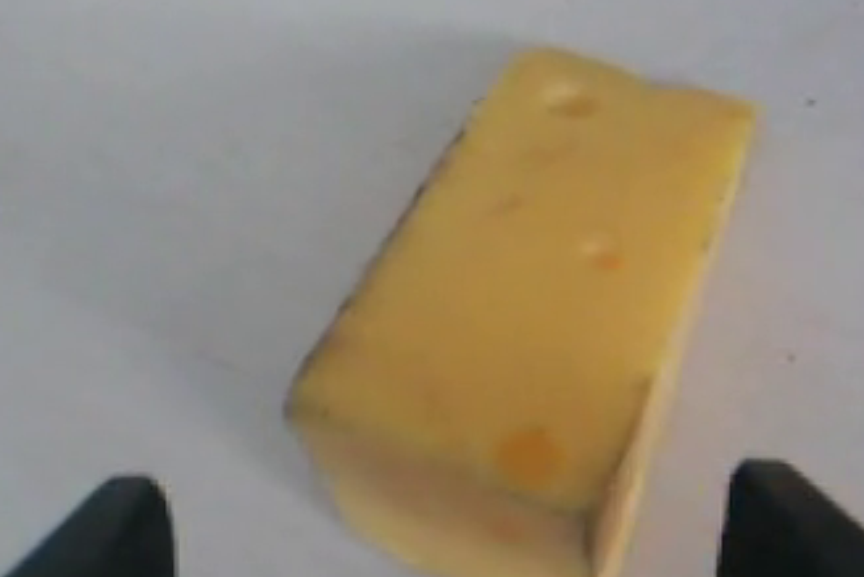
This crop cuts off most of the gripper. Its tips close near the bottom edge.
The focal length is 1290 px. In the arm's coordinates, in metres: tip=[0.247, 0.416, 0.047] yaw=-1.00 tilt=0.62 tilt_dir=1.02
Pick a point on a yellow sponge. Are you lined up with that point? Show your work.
Yellow sponge: pixel (525, 335)
Where the gripper would land if lowered vertically: (473, 553)
Error right in the image: about 0.007 m
Error up in the image: about 0.022 m
Image right, in the arm's axes = (cos(yaw), sin(yaw)) = (cos(-1.00), sin(-1.00)) = (0.540, -0.841)
Image up, in the arm's axes = (-sin(yaw), cos(yaw)) = (0.841, 0.540)
Move = error right * image right + error up * image up = 0.007 * (0.540, -0.841) + 0.022 * (0.841, 0.540) = (0.022, 0.006) m
New position = tip + move = (0.247, 0.416) + (0.022, 0.006) = (0.269, 0.422) m
Length of the move = sqrt(0.022^2 + 0.006^2) = 0.023 m
Lined up (within 0.02 m)? 0.023 >= 0.02, so no
